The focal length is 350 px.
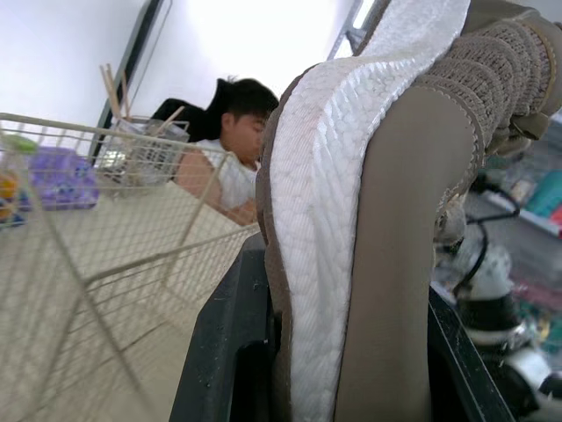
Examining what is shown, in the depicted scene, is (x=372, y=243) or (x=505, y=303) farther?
(x=505, y=303)

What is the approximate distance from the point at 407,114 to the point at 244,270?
0.044 metres

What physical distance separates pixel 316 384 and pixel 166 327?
39.5 centimetres

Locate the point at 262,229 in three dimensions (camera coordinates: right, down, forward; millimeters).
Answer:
(-4, 4, 67)

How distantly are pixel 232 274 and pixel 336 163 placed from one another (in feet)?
0.105

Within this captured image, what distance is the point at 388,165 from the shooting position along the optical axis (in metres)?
0.061

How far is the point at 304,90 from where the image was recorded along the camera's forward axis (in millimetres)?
63

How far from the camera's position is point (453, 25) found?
0.311 ft

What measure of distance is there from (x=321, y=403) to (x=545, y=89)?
116mm

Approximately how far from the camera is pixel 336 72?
6.4 centimetres

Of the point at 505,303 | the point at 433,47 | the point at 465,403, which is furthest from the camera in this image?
the point at 505,303

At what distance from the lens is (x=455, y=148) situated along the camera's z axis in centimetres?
7.8

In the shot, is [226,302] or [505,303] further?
[505,303]

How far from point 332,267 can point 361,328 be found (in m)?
0.011

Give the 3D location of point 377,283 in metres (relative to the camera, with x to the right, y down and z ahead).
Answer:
(0.016, 0.012, 0.057)

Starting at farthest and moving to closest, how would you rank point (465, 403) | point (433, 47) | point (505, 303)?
point (505, 303) → point (433, 47) → point (465, 403)

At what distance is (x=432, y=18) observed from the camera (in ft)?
0.314

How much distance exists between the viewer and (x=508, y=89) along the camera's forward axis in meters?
0.092

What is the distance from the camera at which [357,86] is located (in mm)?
64

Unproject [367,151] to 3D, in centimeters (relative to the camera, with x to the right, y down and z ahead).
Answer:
(1.5, -1.1, 6.2)

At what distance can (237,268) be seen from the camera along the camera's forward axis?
0.073m

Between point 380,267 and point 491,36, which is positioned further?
point 491,36
